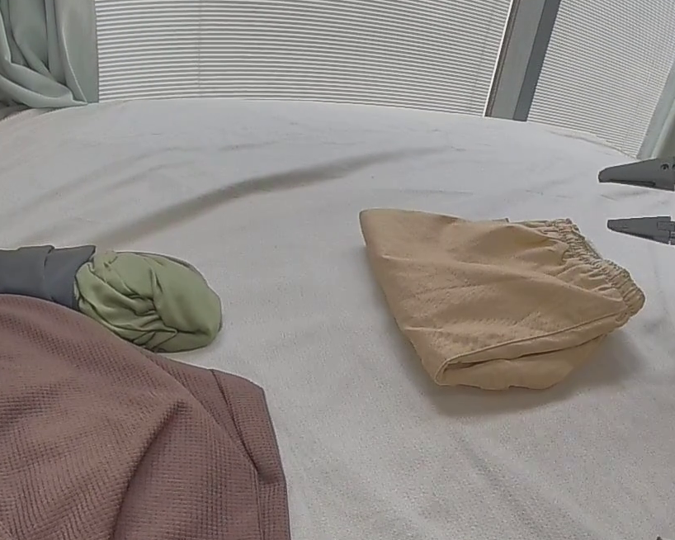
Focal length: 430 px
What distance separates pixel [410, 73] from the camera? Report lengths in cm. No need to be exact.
approximately 135 cm
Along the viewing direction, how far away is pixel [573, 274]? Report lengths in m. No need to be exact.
approximately 0.38 m
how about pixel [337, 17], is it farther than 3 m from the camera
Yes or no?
no
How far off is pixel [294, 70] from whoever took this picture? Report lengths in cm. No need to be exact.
approximately 126 cm
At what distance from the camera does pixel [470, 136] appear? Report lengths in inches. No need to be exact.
approximately 41 in
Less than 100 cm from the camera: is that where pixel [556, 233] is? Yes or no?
yes
